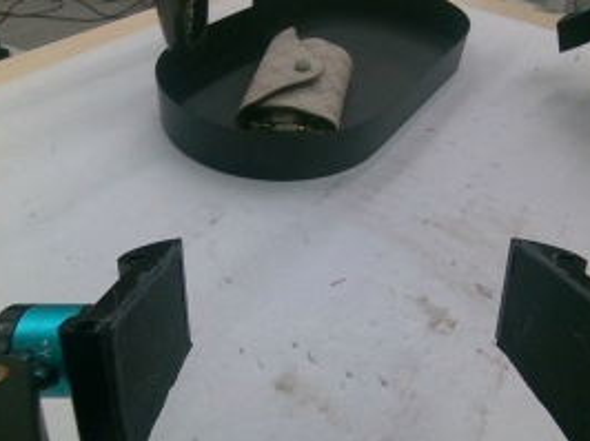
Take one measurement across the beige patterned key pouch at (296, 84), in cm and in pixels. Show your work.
Actual size ≈ 5.7 cm
Opposite edges: (257, 76), (344, 94)
Size in the image = √((344 − 257)² + (94 − 76)²) = 89 px
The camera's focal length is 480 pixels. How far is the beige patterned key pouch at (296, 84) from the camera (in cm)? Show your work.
Distance = focal length × actual size / size in the image = 480 × 5.7 / 89 = 30.7 cm
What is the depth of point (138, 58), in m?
0.37
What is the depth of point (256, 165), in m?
0.27
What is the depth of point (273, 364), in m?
0.19
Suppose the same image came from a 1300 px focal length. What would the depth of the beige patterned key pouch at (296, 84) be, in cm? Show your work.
Distance = focal length × actual size / size in the image = 1300 × 5.7 / 89 = 83.3 cm
